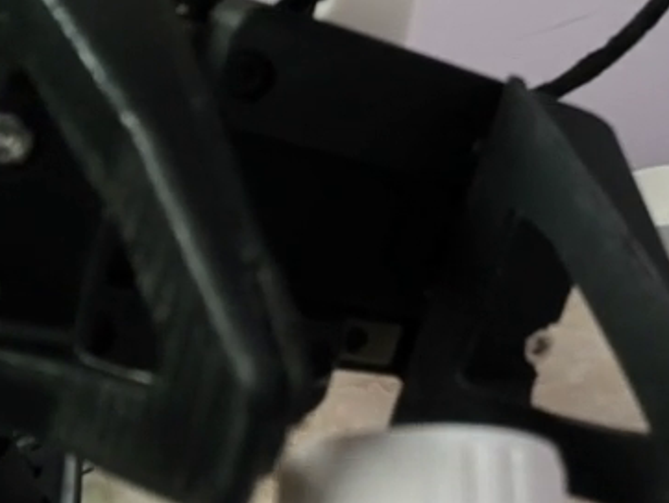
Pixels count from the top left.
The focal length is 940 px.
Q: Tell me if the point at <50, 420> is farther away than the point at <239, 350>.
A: Yes
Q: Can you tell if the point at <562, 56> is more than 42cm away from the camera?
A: Yes
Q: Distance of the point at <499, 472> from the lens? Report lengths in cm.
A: Roughly 8.3cm
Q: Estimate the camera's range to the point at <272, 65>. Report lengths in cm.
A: Roughly 14.2cm
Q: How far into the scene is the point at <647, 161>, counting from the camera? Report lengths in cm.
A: Roughly 85.9cm
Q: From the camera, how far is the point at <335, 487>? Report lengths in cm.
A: Roughly 8.3cm
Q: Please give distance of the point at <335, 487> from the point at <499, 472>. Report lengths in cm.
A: Roughly 1.5cm
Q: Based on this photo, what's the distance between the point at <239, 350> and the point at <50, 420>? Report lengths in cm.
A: Roughly 3.9cm
